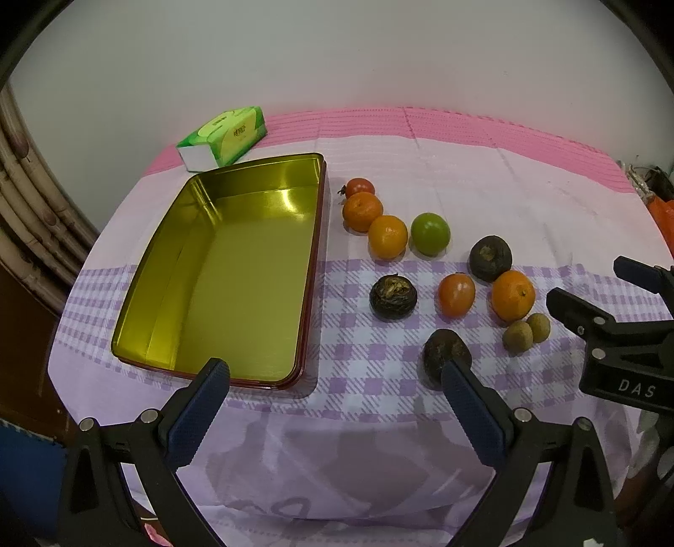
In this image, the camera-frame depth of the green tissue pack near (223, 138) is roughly 32.0cm.
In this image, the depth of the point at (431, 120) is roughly 38.2cm.
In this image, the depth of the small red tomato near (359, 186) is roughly 25.1cm.
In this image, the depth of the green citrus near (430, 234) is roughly 20.6cm.
